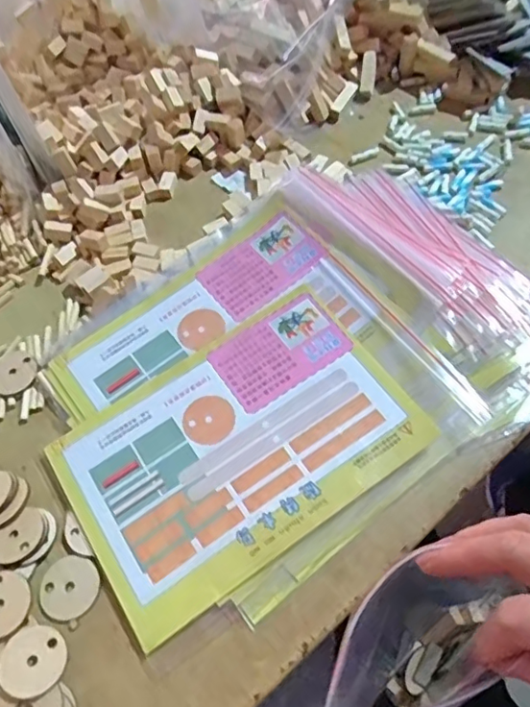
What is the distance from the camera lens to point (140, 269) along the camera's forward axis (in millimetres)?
425

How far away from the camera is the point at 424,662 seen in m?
0.431

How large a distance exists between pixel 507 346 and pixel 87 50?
45.3 cm

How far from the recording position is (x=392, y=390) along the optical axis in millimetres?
361

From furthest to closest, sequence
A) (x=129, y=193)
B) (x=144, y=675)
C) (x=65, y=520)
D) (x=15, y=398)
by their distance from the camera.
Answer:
(x=129, y=193), (x=15, y=398), (x=65, y=520), (x=144, y=675)

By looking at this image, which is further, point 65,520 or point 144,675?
point 65,520

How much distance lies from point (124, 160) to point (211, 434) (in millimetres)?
246

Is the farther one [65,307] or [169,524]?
[65,307]

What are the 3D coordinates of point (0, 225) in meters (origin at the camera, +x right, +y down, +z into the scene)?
(-0.210, -0.102, 0.440)

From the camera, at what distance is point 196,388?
0.373m

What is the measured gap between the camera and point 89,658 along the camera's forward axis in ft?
1.000

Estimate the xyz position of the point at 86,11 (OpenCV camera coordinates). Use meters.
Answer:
(-0.164, -0.316, 0.510)

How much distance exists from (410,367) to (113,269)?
0.234m

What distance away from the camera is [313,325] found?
0.388 meters

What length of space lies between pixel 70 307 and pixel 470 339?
0.290m

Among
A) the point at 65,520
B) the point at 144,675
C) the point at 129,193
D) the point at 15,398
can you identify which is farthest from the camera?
the point at 129,193

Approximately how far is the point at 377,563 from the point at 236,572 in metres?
0.082

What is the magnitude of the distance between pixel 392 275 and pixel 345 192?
0.265ft

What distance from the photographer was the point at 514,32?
0.484 m

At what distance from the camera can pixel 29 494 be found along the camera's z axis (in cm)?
35.0

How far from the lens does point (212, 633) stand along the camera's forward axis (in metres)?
0.306

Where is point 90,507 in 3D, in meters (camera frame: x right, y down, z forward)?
(-0.107, 0.095, 0.341)
